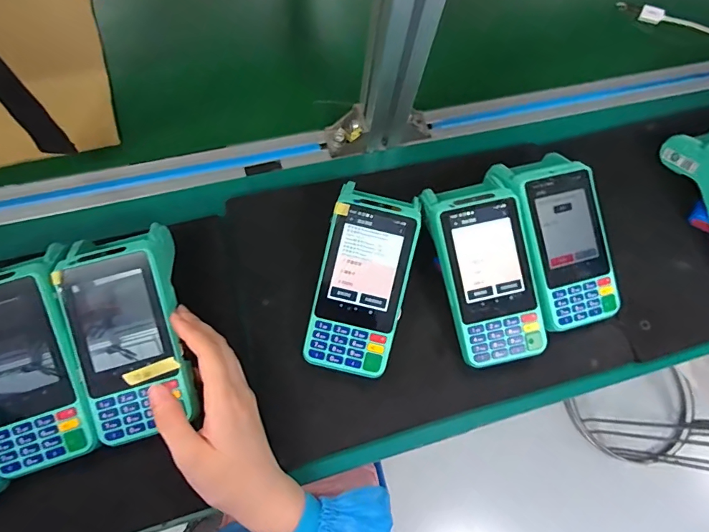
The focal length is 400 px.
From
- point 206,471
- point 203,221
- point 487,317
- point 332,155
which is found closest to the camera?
point 206,471

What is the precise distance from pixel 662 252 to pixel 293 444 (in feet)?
1.42

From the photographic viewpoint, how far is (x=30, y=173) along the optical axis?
1.387 feet

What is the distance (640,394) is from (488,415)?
102.9 centimetres

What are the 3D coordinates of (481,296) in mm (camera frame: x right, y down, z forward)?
(113, 27, 355)

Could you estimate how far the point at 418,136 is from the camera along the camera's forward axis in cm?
45.3

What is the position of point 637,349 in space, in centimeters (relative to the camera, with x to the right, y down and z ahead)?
(27.7, 8.2, 39.0)

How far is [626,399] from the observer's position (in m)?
1.11

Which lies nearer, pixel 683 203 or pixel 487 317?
pixel 487 317

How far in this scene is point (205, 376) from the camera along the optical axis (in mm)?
291

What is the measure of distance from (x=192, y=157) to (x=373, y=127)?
19.6 centimetres

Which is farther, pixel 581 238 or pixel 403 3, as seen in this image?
pixel 581 238

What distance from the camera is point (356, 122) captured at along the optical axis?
42.5 centimetres

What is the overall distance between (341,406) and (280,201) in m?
0.21

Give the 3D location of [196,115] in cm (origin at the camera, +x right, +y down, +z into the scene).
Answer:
(-21.2, -20.3, 54.5)

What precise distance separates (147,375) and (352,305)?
6.80 inches

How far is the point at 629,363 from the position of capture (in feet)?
1.27

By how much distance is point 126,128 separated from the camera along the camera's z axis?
44.3 centimetres

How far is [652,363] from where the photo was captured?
0.39 m

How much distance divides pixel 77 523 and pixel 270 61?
620 millimetres

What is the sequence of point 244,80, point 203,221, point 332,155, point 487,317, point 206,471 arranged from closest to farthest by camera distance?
point 206,471 → point 487,317 → point 203,221 → point 332,155 → point 244,80

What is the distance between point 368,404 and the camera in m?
0.35

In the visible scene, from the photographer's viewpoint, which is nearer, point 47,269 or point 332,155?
point 47,269
